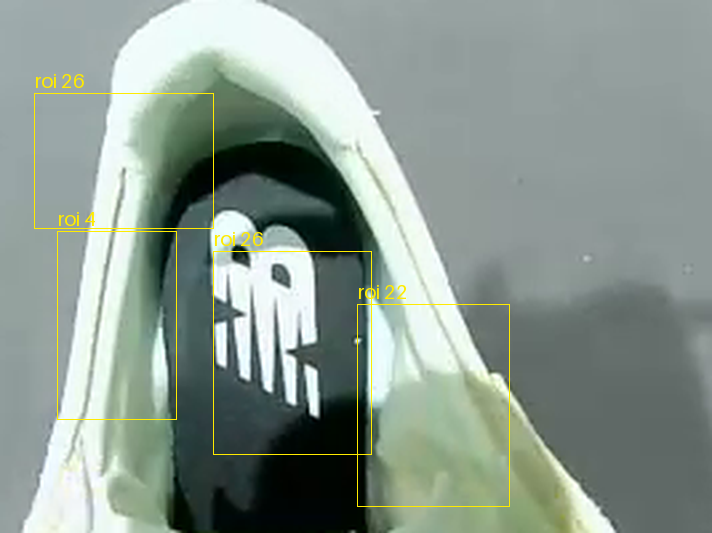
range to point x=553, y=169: 22.7 cm
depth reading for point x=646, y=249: 22.1 cm
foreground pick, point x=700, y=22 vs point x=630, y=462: Point x=630, y=462
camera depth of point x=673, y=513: 19.5 cm
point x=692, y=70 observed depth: 24.9 cm
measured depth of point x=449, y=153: 22.6 cm
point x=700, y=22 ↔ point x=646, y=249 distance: 16.0 cm
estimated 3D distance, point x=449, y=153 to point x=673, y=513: 17.8 cm
